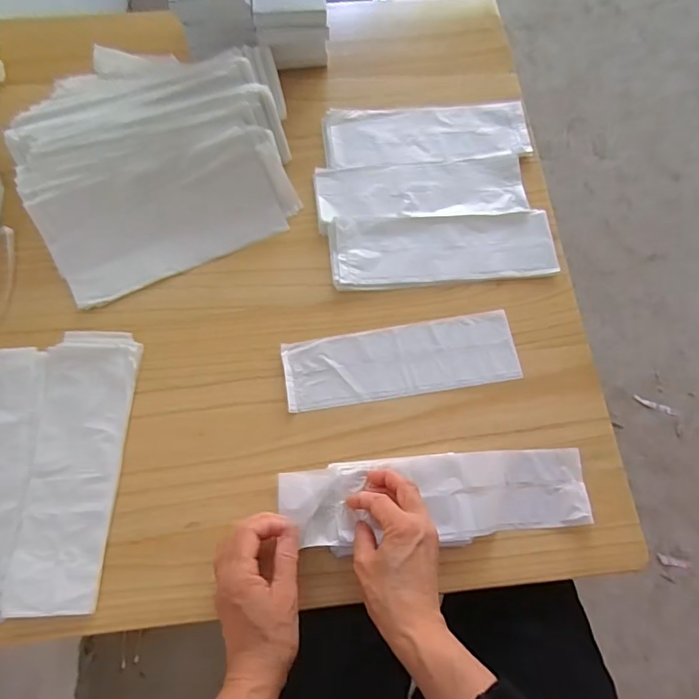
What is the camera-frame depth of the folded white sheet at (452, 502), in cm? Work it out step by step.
Opposite edges: (279, 512), (586, 484)
Physical span across the line of sight ≈ 29.0 cm
Span in pixels = √((586 − 279)² + (512 − 484)²) = 308 px
Focal length ≈ 480 px
Distance from the camera = focal length × physical span / span in pixels = 480 × 29.0 / 308 = 45.2 cm
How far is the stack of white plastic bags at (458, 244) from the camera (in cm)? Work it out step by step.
Opposite edges: (330, 256), (554, 244)
Physical span across the line of sight ≈ 25.9 cm
Span in pixels = √((554 − 330)² + (256 − 244)²) = 224 px
Distance from the camera = focal length × physical span / span in pixels = 480 × 25.9 / 224 = 55.5 cm
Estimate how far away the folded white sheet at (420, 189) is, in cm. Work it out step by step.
Opposite edges: (315, 201), (521, 180)
Physical span across the line of sight ≈ 24.9 cm
Span in pixels = √((521 − 315)² + (201 − 180)²) = 207 px
Distance from the camera = focal length × physical span / span in pixels = 480 × 24.9 / 207 = 57.7 cm
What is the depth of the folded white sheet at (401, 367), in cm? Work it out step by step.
Opposite edges: (285, 381), (515, 344)
Physical span across the line of sight ≈ 25.0 cm
Span in pixels = √((515 − 285)² + (381 − 344)²) = 233 px
Distance from the camera = focal length × physical span / span in pixels = 480 × 25.0 / 233 = 51.5 cm
